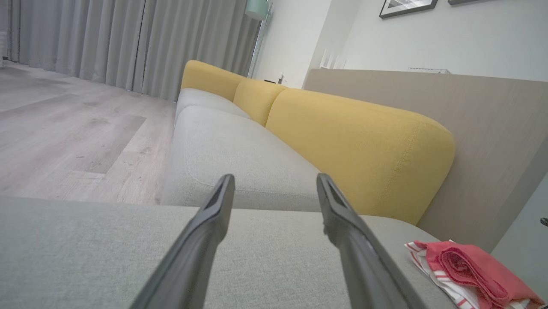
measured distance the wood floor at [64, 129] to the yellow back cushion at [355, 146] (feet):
5.3
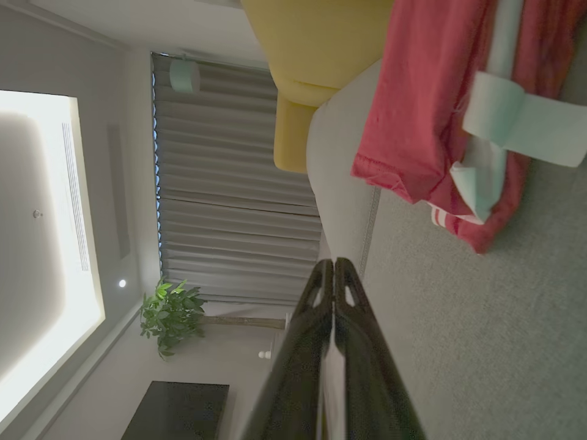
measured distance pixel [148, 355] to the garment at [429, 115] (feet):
12.3
